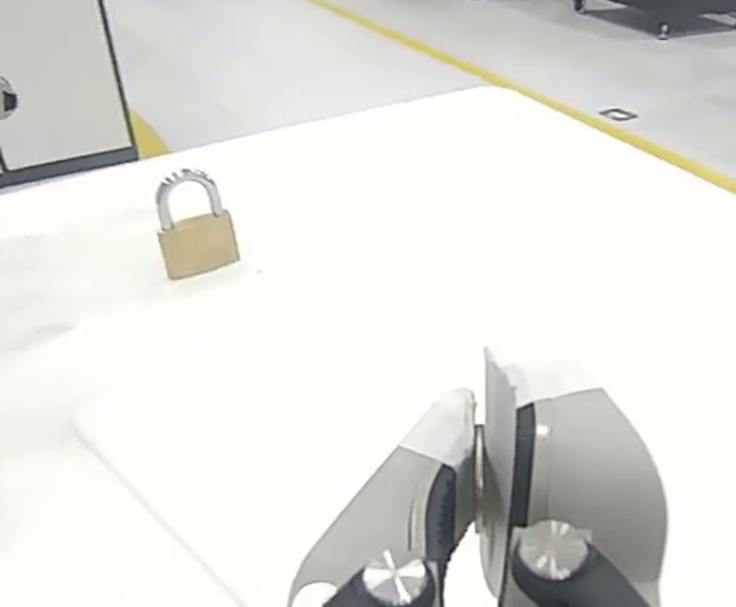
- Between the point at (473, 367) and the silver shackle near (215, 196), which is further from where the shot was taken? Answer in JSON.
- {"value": "silver shackle near (215, 196)"}
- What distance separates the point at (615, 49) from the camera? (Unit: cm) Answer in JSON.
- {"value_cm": 328.4}
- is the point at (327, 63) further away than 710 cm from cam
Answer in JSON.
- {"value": false}
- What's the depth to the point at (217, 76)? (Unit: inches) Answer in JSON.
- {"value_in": 115.6}
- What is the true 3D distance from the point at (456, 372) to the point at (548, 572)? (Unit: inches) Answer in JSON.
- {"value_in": 10.9}
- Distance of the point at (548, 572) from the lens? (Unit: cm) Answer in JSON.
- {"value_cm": 8.1}
